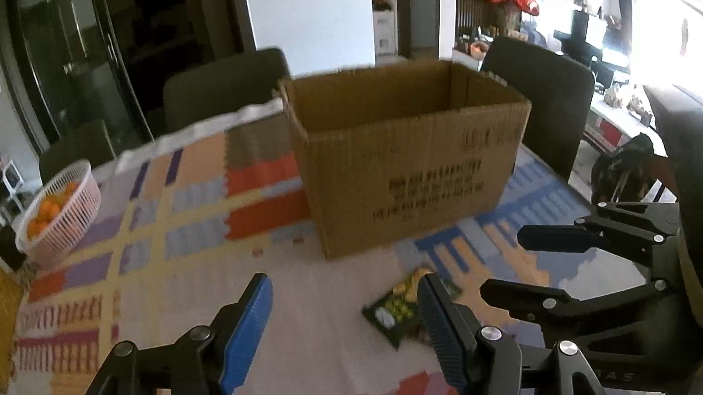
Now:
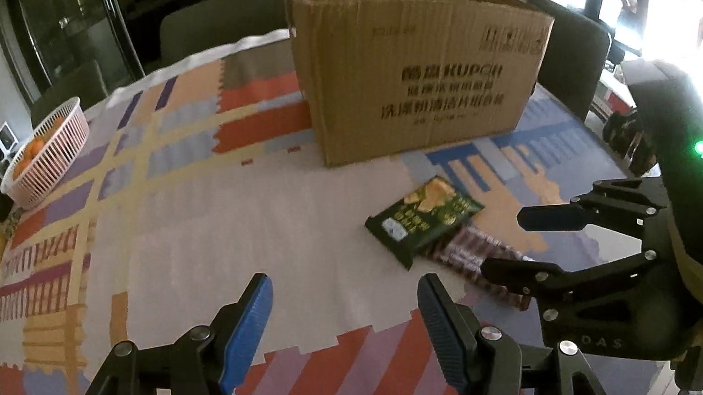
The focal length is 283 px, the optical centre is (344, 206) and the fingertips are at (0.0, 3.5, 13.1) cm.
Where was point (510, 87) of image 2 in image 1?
[489, 174]
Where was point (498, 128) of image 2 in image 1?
[482, 206]
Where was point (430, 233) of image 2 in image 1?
[414, 319]
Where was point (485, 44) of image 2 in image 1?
[465, 145]
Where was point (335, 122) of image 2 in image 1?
[333, 229]
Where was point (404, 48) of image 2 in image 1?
[390, 165]
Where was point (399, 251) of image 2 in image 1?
[390, 333]
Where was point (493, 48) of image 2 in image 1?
[472, 147]
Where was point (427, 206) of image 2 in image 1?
[413, 294]
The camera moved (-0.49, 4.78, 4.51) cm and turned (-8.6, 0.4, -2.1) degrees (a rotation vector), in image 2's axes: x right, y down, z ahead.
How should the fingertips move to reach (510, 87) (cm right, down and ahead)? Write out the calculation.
Same point in image 1: (489, 174)
Lens distortion: too large to triangulate
Depth by eye ≈ 22.7 cm
Right of the camera ≈ 16.4 cm
Down from the camera ≈ -11.8 cm
Offset = (right, down, depth) - fingertips = (16.4, -11.8, 22.7) - (0.0, 3.5, 13.1) = (16.4, -15.3, 9.6) cm
Between the fingers? no
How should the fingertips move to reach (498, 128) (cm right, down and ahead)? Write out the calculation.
Same point in image 1: (482, 206)
Lens distortion: too large to triangulate
Depth by eye ≈ 27.5 cm
Right of the camera ≈ 17.3 cm
Down from the camera ≈ -8.7 cm
Offset = (right, down, depth) - fingertips = (17.3, -8.7, 27.5) - (0.0, 3.5, 13.1) = (17.3, -12.2, 14.4) cm
Between the fingers? no
